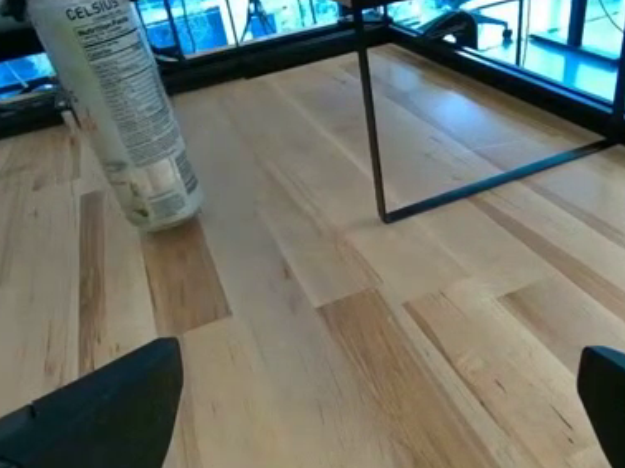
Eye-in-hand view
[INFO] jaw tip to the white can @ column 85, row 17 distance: 28.6 centimetres
